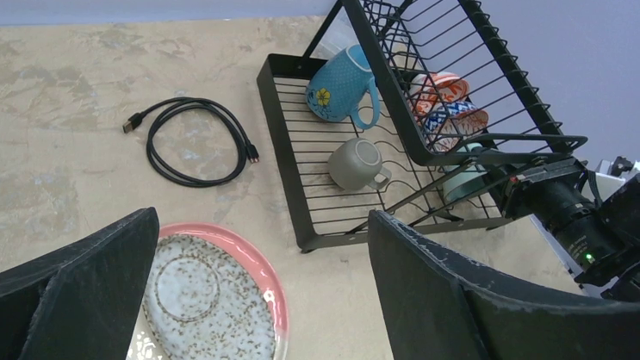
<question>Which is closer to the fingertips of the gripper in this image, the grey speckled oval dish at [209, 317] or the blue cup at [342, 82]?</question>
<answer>The grey speckled oval dish</answer>
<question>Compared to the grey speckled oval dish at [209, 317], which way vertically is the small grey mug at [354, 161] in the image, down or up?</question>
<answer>Up</answer>
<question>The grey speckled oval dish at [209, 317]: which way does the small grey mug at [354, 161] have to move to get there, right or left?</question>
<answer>Left</answer>
